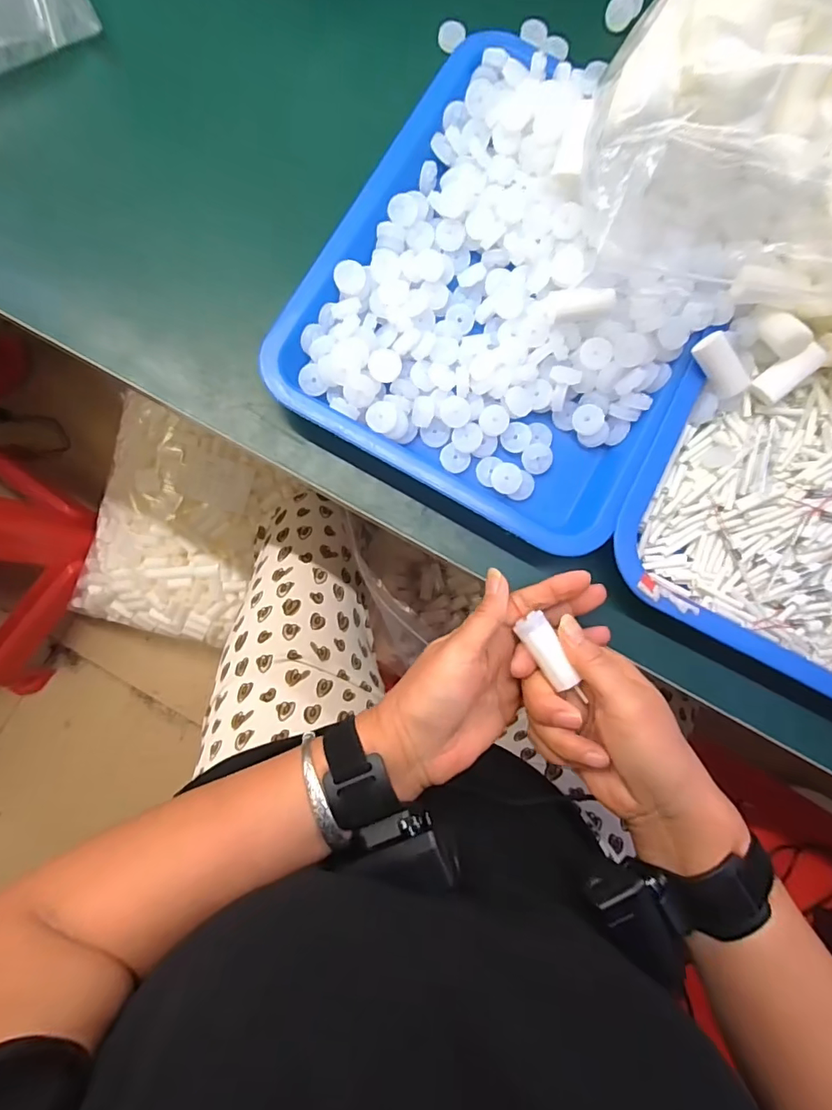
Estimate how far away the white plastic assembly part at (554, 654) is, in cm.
30.3
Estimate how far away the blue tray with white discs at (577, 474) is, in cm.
36.0
